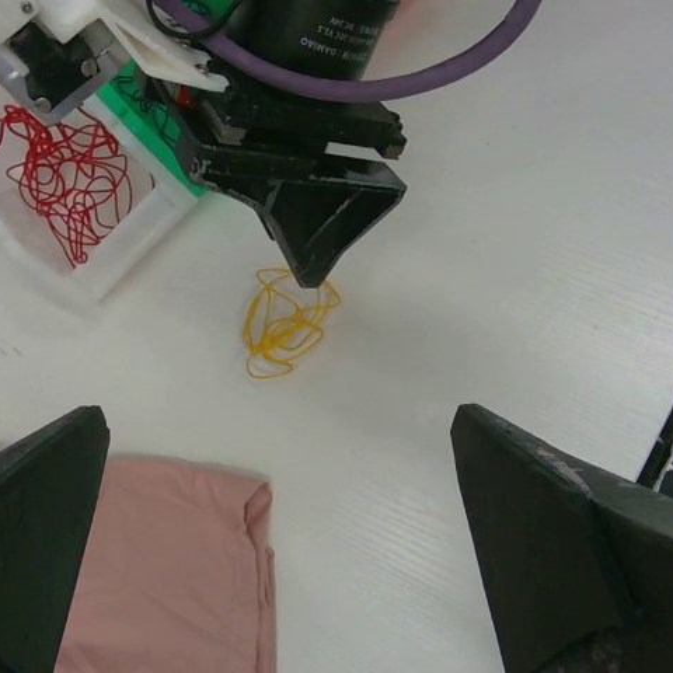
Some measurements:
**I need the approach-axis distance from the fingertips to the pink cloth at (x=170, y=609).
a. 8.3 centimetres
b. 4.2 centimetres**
b. 4.2 centimetres

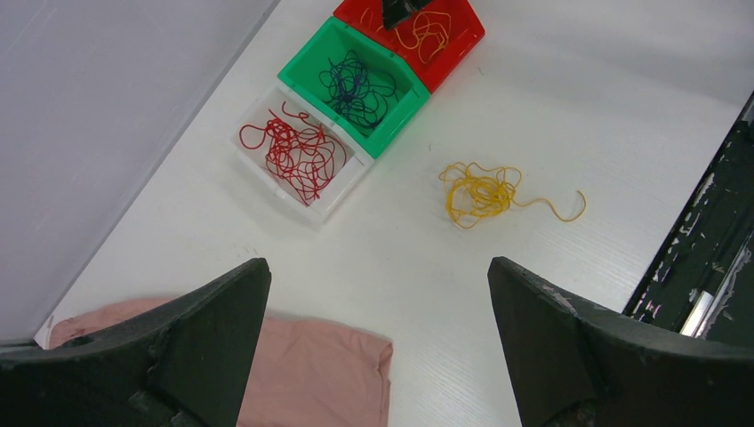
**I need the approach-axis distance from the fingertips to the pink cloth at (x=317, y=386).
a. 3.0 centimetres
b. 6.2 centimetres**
b. 6.2 centimetres

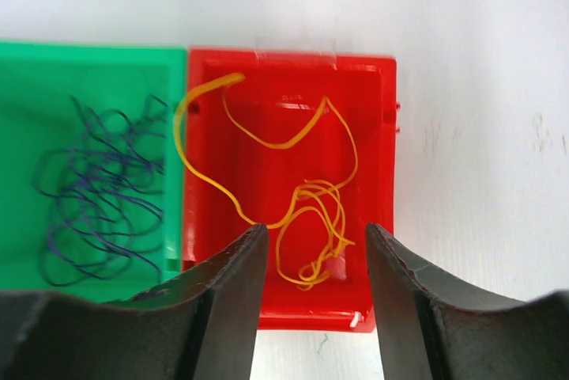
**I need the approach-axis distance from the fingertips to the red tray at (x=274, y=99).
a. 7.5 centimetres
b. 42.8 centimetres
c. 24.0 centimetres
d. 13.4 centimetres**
d. 13.4 centimetres

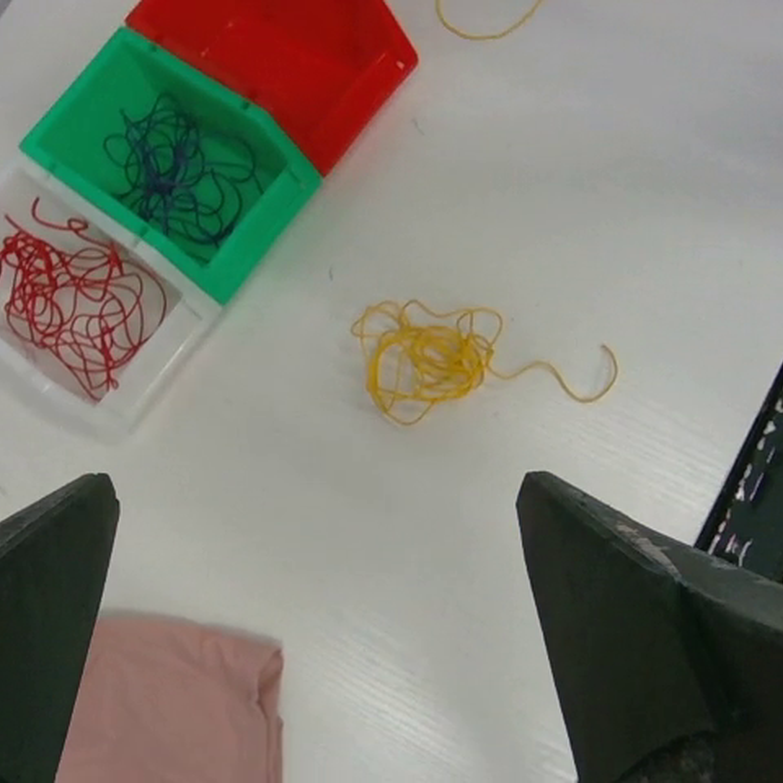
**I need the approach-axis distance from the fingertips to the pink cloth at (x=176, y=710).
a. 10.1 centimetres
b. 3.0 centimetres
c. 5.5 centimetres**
c. 5.5 centimetres

